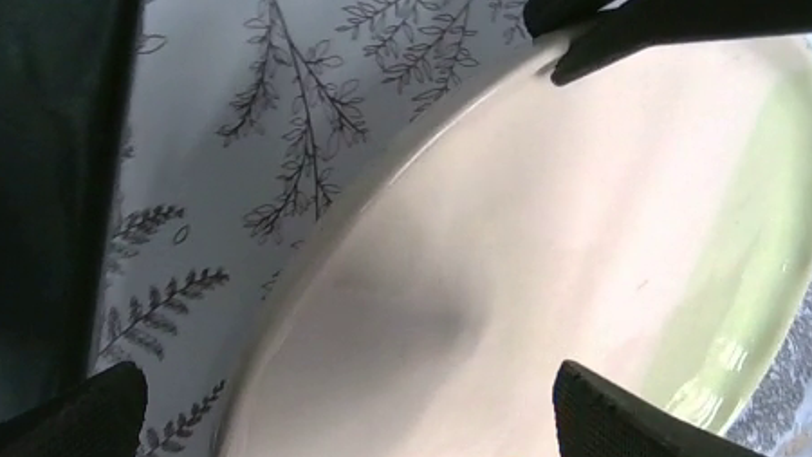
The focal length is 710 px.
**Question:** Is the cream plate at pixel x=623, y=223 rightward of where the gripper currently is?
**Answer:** Yes

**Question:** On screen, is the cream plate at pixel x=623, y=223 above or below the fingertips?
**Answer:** Above

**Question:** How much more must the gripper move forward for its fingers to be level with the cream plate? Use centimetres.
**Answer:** ~5.4cm

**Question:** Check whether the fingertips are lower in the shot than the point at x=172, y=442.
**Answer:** No

